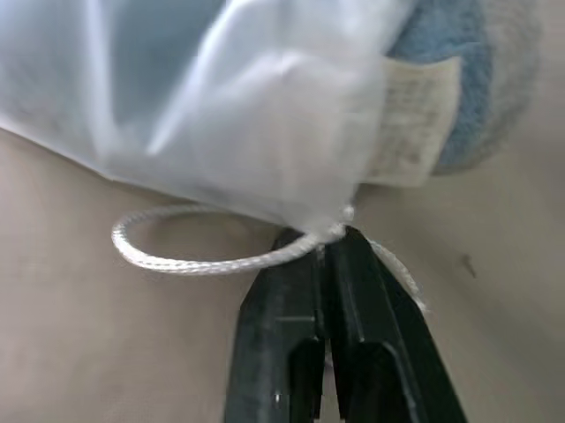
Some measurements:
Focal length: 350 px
### Of the surface at 137,209 and the surface at 381,272, is the latter farther from the camera? Write 1 for yes and 0 for no.
0

### Which is nearer to us in this shot, the surface at 344,319 or the surface at 28,151?
surface at 344,319

### What's the range from the camera to the surface at 281,281 (mm)?
67

### what depth is the surface at 283,256 at
Use mm.
70

### How far is the surface at 322,212 from where the picture was taken (mm)?
75

### If I drew a straight line from the surface at 28,151 to the surface at 381,272, how long would it be (mm)?
100

### Distance between the surface at 283,256 and the surface at 281,281 please
Use mm.
5

